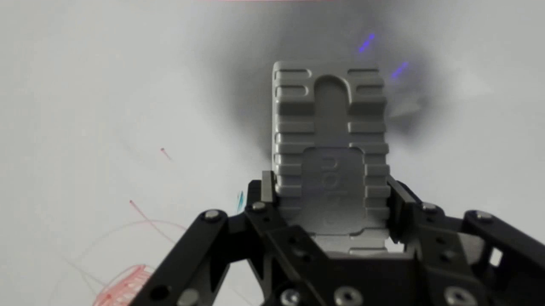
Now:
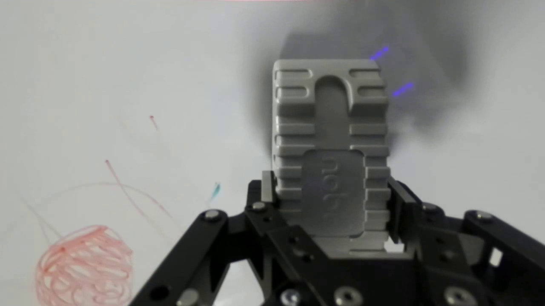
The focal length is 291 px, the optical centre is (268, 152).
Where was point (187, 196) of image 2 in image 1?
hidden
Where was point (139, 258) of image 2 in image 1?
hidden
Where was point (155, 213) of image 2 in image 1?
hidden
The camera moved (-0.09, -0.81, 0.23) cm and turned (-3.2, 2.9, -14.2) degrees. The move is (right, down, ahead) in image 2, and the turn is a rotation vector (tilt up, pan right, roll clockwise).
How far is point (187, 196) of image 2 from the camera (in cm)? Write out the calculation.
In image 1: hidden, so can't triangulate
Depth by eye ≈ 21.4 cm
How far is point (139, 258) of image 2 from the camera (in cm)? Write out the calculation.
In image 1: hidden, so can't triangulate
Depth by eye ≈ 22.5 cm
